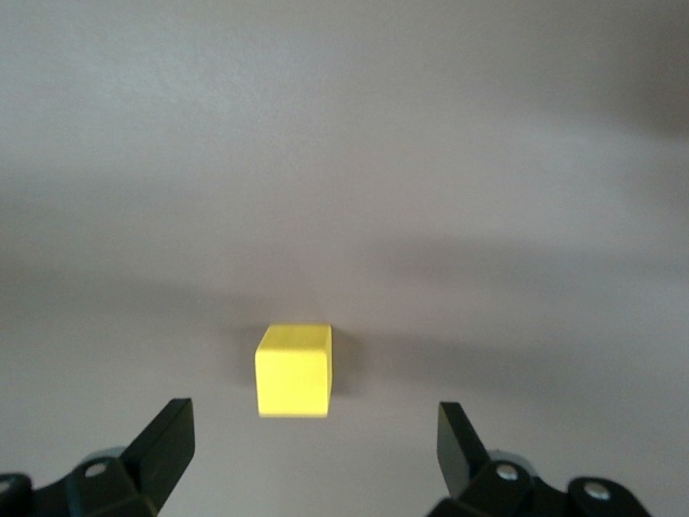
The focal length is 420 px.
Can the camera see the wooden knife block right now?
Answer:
nope
